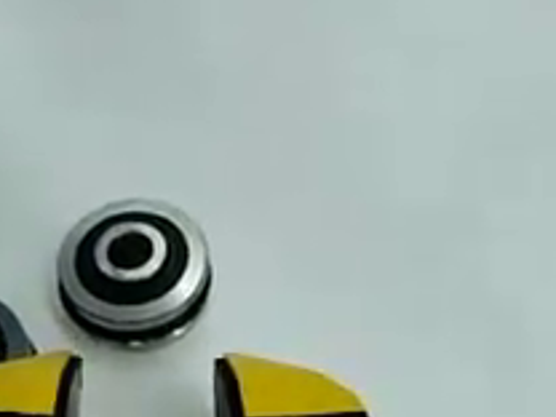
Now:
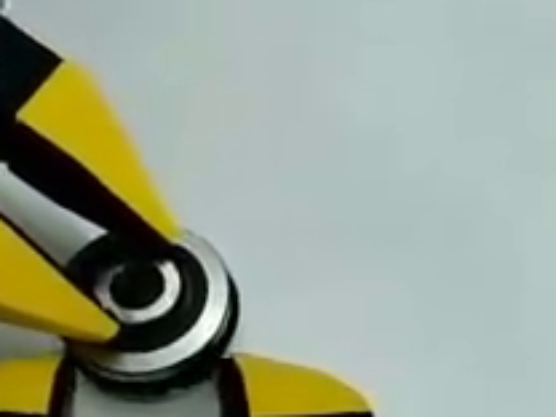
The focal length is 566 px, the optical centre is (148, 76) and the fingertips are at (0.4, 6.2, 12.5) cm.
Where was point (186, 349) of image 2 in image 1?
[167, 305]
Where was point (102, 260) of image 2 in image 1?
[102, 225]
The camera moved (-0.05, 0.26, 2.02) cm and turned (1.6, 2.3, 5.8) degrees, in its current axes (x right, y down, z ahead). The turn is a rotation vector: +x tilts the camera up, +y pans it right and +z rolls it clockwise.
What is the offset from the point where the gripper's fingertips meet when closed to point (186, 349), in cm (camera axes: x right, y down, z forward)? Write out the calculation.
Match in image 1: (167, 305)
Lens distortion: too large to triangulate
Depth ≈ 11.3 cm
Right of the camera ≈ 0.8 cm
Down from the camera ≈ 6.0 cm
From the fingertips = (right, down, depth) - fingertips = (0.8, 6.0, 11.3) - (0.4, 6.2, 12.5) = (0.4, -0.2, -1.2) cm
Between the fingers? yes
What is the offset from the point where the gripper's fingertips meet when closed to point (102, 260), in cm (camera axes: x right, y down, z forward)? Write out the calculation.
Match in image 1: (102, 225)
Lens distortion: too large to triangulate
Depth ≈ 13.1 cm
Right of the camera = (x - centre x) × depth / focal length = (102 - 148) × 13.1 / 566 = -1.1 cm
Down from the camera = (y - centre y) × depth / focal length = (260 - 76) × 13.1 / 566 = 4.3 cm
From the fingertips = (right, down, depth) - fingertips = (-1.1, 4.3, 13.1) - (0.4, 6.2, 12.5) = (-1.5, -1.9, 0.6) cm
Between the fingers? maybe
